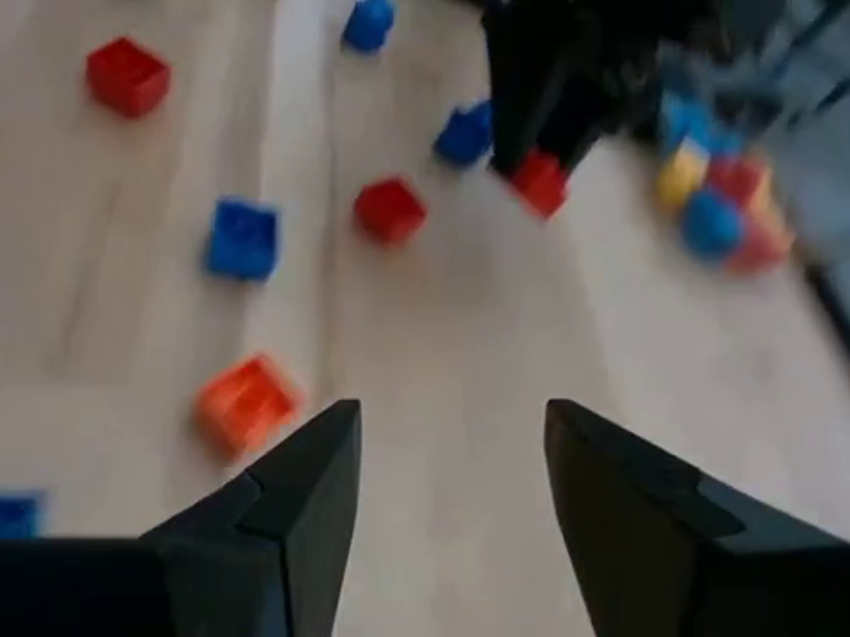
Is pulling the small orange block at pixel (245,404) to the right in the photo a way to move it away from the blue cube at pixel (461,144)?
A: no
B: yes
Answer:
A
Sweeping the blue cube at pixel (461,144) away from the blue block at pixel (241,257) means moving it which way in the image, left or right?
A: left
B: right
Answer:
B
Rotate this image 180 degrees: would the small orange block at pixel (245,404) then appear lower than the red block at pixel (128,71)?
A: yes
B: no
Answer:
B
Suppose a cable pulls the blue cube at pixel (461,144) and the small orange block at pixel (245,404) toward the lens at the same speed. Does the small orange block at pixel (245,404) arrive first?
A: no
B: yes
Answer:
B
